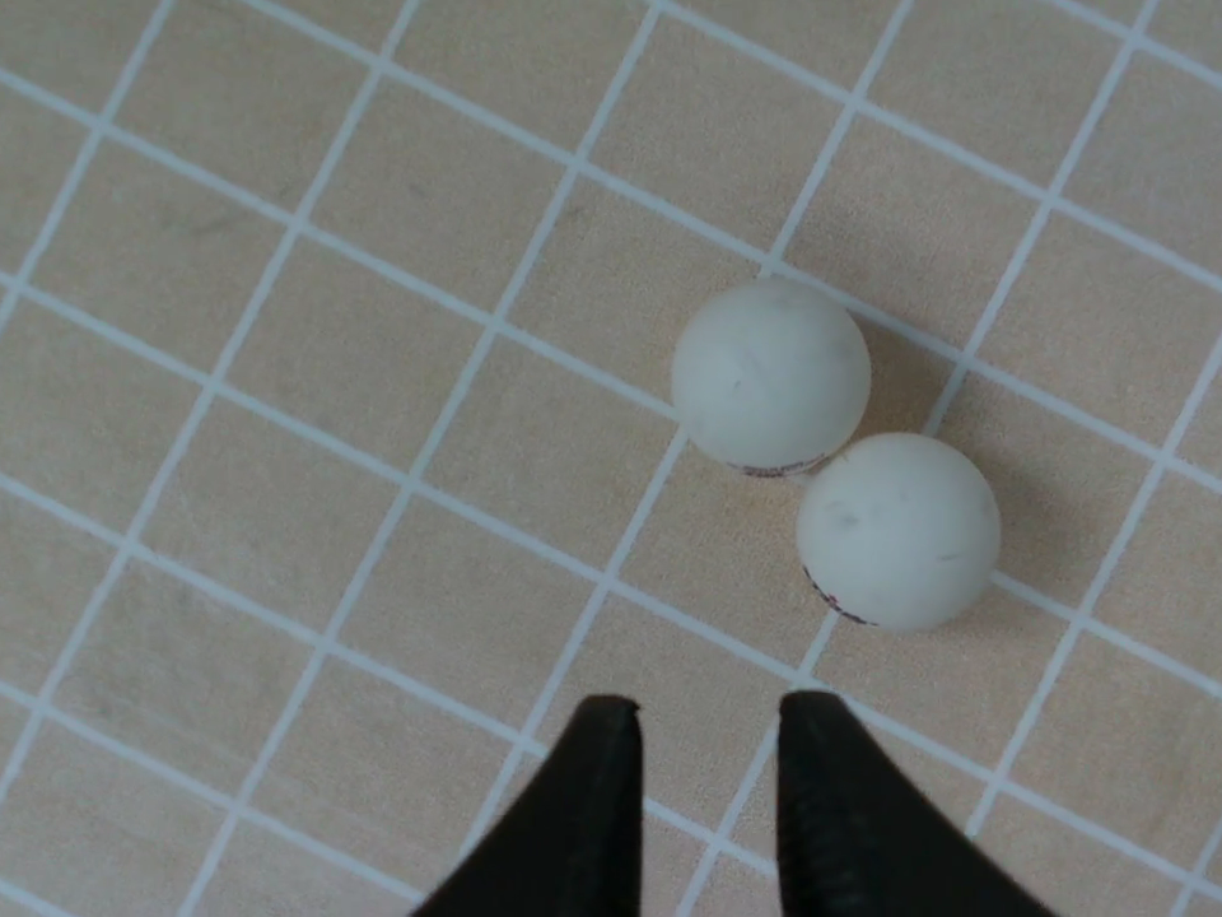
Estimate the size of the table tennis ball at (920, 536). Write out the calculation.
Real span ≈ 3.8 cm
Edge pixels: (800, 506), (997, 555)
Span in the image = √((997 − 800)² + (555 − 506)²) = 203 px
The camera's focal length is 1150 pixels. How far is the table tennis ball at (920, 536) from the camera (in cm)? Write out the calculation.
Depth = focal length × real span / span in the image = 1150 × 3.8 / 203 = 21.5 cm
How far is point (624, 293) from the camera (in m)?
0.251
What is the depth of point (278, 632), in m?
0.250
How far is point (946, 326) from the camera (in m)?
0.252
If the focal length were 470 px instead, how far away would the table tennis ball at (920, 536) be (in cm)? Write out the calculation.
Depth = focal length × real span / span in the image = 470 × 3.8 / 203 = 8.8 cm
